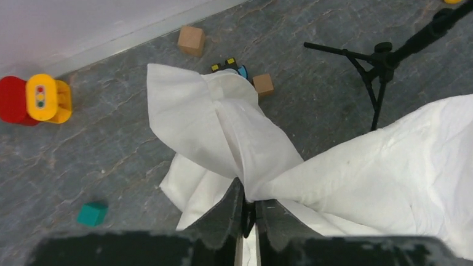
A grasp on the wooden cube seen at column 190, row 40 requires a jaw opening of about 36 mm.
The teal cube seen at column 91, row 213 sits 355 mm from the camera.
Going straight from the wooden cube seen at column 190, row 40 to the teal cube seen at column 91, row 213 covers 271 mm.
